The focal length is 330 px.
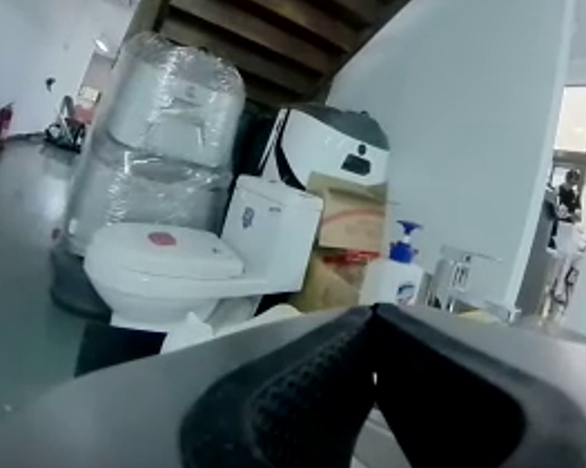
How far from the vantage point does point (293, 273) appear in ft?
3.689

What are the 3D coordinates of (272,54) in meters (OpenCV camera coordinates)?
(-0.186, -1.246, 2.172)

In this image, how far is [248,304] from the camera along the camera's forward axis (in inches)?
48.54

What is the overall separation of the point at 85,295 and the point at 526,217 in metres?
1.584

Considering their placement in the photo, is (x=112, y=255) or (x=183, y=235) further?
(x=183, y=235)

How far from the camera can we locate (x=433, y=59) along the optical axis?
147.5 centimetres

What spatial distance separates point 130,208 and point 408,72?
152.8 cm

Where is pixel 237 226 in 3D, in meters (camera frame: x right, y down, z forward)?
(-0.197, -0.025, 1.224)

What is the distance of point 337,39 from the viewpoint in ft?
6.201

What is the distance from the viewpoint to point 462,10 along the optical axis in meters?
1.311

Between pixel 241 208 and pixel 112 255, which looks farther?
pixel 241 208

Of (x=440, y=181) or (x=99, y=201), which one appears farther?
(x=440, y=181)

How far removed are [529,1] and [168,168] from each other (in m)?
1.667

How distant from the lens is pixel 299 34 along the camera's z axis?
1997mm

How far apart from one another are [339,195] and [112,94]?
92.4cm

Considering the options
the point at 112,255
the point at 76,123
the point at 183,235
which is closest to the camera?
the point at 112,255

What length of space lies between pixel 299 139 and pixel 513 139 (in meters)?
0.900

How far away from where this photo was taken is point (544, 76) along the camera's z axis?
0.940 meters

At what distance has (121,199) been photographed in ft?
3.917

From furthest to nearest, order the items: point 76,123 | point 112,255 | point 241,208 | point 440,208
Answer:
point 76,123 > point 440,208 > point 241,208 > point 112,255

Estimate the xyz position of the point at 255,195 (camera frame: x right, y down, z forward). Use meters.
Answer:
(-0.132, -0.131, 1.170)

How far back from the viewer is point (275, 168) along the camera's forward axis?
1.500 m

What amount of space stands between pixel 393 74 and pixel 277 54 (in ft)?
2.855
